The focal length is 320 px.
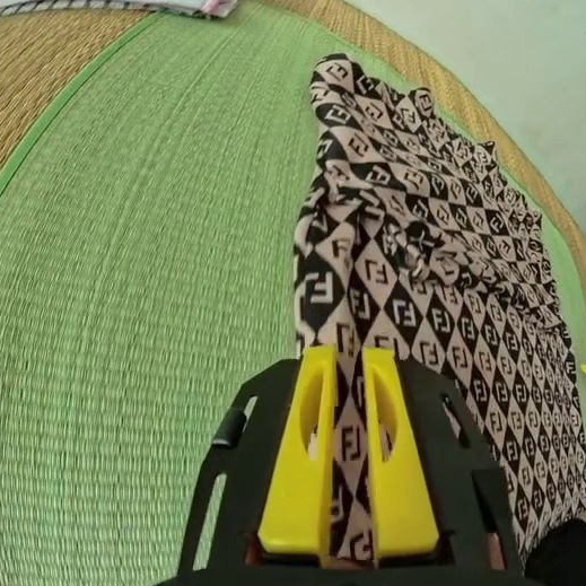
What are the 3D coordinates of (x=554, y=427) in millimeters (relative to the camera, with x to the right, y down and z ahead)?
(445, 212, 382)

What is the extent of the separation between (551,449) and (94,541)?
59.6 centimetres

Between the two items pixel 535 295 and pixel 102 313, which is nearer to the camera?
pixel 102 313

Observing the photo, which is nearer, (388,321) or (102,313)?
(102,313)

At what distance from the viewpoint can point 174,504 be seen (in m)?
0.16

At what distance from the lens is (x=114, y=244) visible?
211 mm

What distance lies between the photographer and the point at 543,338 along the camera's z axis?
18.45 inches

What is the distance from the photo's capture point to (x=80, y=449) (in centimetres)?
14.9

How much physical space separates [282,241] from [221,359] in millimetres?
119

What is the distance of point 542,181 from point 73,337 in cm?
146.2

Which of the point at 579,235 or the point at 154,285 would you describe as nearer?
the point at 154,285

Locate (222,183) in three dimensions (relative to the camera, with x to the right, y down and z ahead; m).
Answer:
(-0.063, -0.097, 0.276)

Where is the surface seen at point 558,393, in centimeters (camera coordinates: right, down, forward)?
(49.5, 16.8, 43.4)

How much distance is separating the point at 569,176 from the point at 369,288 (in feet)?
4.58

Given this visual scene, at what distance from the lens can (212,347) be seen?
21.5 cm

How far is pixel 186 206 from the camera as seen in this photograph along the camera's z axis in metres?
0.25

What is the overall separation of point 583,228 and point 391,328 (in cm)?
174.0

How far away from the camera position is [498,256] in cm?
44.5

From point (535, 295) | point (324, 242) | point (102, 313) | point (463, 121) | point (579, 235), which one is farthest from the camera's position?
point (579, 235)

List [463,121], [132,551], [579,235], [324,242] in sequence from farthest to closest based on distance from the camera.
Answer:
[579,235] → [463,121] → [324,242] → [132,551]

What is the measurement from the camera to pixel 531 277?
48.6 centimetres

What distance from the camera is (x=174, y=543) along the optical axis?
0.15 meters

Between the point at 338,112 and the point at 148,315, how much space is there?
30.2 centimetres
